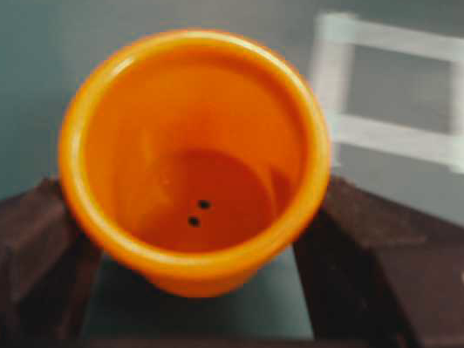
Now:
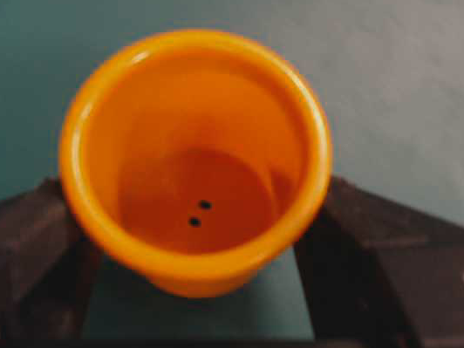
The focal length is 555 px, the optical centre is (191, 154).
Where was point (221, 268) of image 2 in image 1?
moved
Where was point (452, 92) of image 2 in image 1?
out of view
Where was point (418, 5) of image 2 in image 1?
out of view
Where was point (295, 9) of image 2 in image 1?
out of view
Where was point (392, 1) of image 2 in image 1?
out of view
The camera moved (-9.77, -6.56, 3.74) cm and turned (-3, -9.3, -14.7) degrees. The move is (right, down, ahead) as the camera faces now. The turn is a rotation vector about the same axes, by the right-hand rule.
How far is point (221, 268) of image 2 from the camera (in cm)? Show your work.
In image 1: it moved, so can't triangulate
Estimated depth ≈ 9.8 cm
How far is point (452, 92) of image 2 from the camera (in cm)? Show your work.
In image 1: out of view, so can't triangulate
Estimated depth ≈ 17.8 cm
